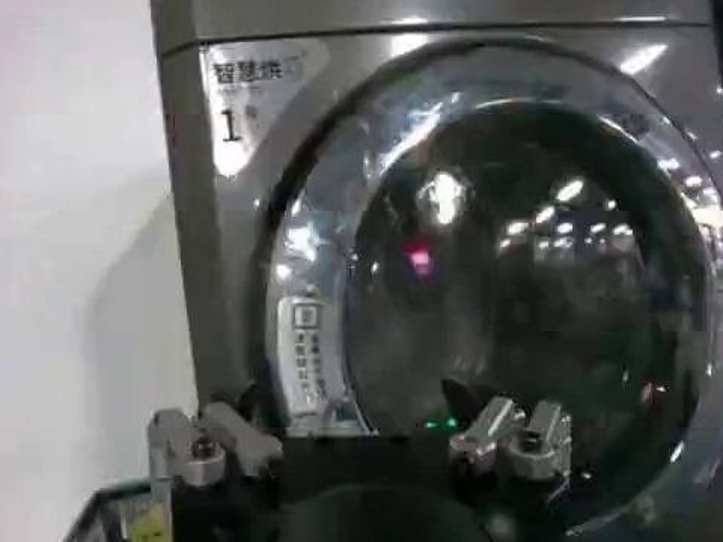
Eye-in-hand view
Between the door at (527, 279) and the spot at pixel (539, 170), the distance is 5.0 in.
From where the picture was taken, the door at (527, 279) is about 23.3 in away.
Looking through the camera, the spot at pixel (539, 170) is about 23.1 in away.
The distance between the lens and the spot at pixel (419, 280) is 22.3 in.
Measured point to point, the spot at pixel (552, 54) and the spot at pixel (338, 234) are 12.1 in apart.
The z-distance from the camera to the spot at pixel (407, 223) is 22.0 in.
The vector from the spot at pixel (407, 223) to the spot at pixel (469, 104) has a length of 5.5 in.
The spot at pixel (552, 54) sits 21.7 in from the camera.
